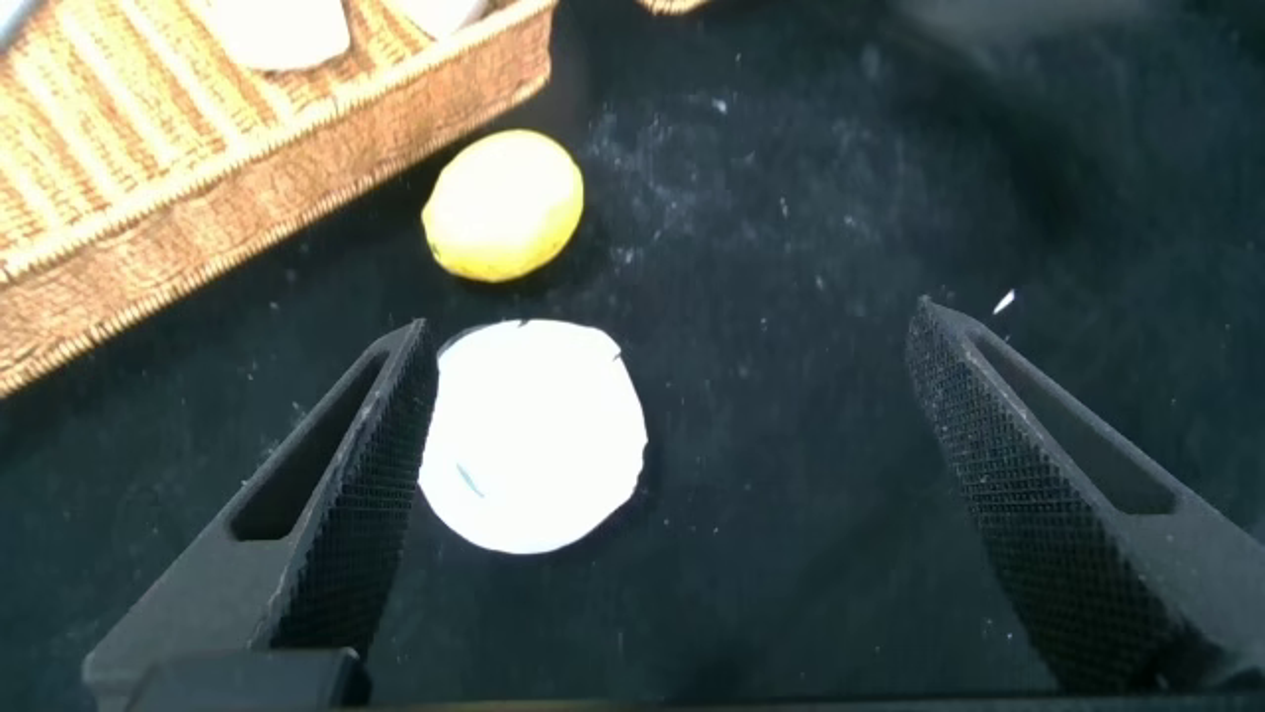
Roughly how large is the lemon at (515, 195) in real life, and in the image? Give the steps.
True size ≈ 8.0 cm
Edges: (443, 267), (562, 149)
Size in pixels = √((562 − 443)² + (267 − 149)²) = 168 px
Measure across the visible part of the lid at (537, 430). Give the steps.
True size ≈ 10.5 cm
Edges: (518, 553), (555, 320)
Size in pixels = √((555 − 518)² + (553 − 320)²) = 236 px
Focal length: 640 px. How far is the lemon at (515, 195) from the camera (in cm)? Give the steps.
Depth = focal length × true size / size in pixels = 640 × 8.0 / 168 = 30.5 cm
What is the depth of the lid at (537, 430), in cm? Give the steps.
Depth = focal length × true size / size in pixels = 640 × 10.5 / 236 = 28.5 cm
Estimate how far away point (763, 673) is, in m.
0.29
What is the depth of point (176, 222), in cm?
26.1
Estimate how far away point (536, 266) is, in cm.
31.7
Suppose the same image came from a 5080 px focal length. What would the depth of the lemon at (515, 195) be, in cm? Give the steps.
Depth = focal length × true size / size in pixels = 5080 × 8.0 / 168 = 241.9 cm
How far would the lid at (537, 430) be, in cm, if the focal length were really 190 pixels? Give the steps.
Depth = focal length × true size / size in pixels = 190 × 10.5 / 236 = 8.5 cm
